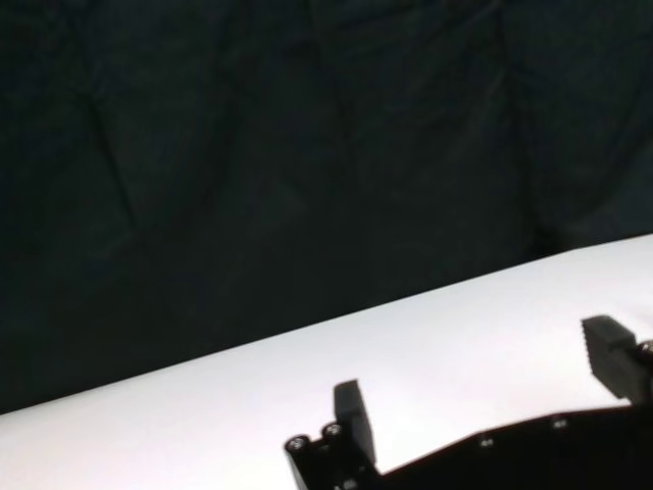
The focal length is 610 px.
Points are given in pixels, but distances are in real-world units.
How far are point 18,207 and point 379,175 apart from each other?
316 millimetres

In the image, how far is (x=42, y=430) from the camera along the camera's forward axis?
553 millimetres

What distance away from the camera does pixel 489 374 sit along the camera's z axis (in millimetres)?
430

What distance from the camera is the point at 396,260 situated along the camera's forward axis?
0.602m

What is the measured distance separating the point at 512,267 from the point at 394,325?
0.148 m

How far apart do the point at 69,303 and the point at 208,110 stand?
0.706 ft

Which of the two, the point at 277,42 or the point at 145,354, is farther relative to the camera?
the point at 145,354

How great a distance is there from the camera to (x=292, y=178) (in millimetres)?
557

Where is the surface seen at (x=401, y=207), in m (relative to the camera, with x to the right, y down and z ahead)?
(0.065, -0.047, 0.584)

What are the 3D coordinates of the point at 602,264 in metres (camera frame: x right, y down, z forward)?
(0.244, 0.008, 0.561)

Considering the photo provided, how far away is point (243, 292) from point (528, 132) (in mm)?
316

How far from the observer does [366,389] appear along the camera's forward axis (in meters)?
0.458

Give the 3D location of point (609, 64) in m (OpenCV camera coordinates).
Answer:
(0.251, -0.174, 0.564)

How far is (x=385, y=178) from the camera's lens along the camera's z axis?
0.570 metres

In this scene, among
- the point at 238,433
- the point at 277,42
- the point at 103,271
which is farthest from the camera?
the point at 103,271

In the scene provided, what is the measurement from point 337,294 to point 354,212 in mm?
85

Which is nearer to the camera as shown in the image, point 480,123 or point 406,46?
point 406,46

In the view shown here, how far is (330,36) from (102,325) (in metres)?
0.330

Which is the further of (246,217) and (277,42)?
(246,217)

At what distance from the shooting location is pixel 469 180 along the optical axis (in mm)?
592

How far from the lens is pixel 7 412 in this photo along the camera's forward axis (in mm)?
586

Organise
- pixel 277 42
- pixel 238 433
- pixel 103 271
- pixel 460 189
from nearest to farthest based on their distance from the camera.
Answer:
pixel 238 433 < pixel 277 42 < pixel 103 271 < pixel 460 189

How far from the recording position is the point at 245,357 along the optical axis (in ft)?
1.910
